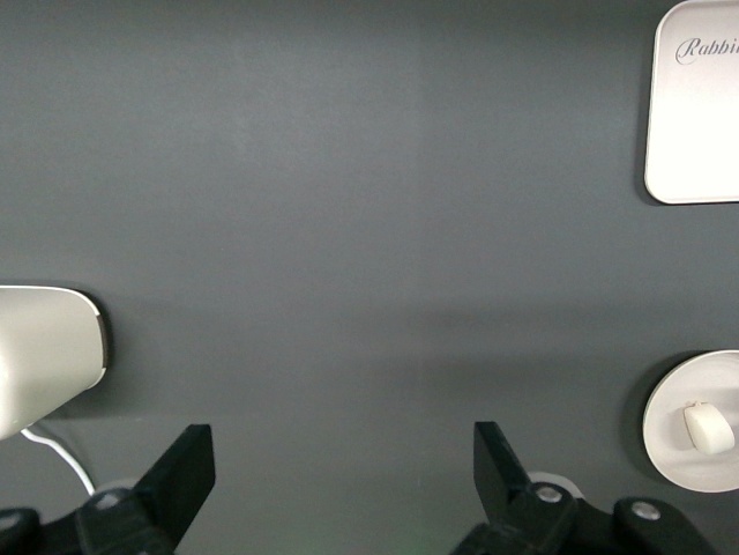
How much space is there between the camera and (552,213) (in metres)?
0.544

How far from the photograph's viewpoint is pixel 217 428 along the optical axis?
1.960 ft

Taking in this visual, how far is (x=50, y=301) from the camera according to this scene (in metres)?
0.513

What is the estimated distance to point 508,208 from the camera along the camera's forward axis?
1.782 ft

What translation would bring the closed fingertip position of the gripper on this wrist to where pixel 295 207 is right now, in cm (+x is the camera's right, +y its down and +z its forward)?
(-8.4, -15.3, 37.9)

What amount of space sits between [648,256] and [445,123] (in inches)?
11.91

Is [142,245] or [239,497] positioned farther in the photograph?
[239,497]

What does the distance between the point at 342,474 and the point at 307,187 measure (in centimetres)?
38.4

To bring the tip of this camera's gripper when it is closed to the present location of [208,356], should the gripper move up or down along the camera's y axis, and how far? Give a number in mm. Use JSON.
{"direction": "down", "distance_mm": 34}

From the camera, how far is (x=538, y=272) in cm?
55.8

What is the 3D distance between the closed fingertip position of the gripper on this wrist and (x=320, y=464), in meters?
0.483

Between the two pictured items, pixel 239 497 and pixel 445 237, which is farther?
pixel 239 497

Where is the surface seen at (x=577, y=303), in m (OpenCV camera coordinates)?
(0.260, 0.027, 0.565)

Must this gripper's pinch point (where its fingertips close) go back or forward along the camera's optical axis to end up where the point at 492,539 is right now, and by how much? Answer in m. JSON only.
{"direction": "back", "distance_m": 0.080}

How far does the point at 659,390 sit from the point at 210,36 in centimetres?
69.9

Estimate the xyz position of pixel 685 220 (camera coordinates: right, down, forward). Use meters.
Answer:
(0.384, -0.076, 0.546)

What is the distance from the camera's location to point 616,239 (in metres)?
0.550

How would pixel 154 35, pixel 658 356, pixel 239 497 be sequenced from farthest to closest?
pixel 239 497 → pixel 658 356 → pixel 154 35

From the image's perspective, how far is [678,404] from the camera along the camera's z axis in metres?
0.589

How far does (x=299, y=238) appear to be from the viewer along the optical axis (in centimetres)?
55.0

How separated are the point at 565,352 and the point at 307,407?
1.128 feet

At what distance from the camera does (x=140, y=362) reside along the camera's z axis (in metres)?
0.580

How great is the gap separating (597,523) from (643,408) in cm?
59.0

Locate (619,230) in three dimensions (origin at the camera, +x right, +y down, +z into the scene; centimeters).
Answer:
(30.4, -6.4, 54.8)

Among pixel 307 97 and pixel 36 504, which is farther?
pixel 36 504

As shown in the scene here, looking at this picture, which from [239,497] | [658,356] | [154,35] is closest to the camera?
[154,35]

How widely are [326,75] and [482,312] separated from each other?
1.119 feet
